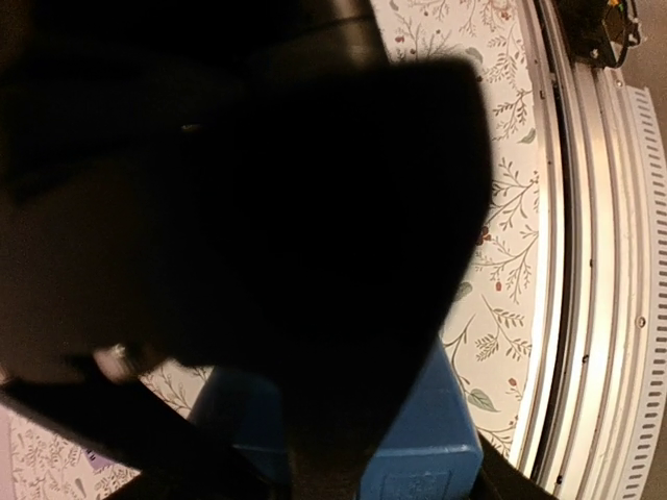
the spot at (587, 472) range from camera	22.9 cm
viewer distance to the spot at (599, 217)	28.1 cm
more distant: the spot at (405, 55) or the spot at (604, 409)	The spot at (405, 55)
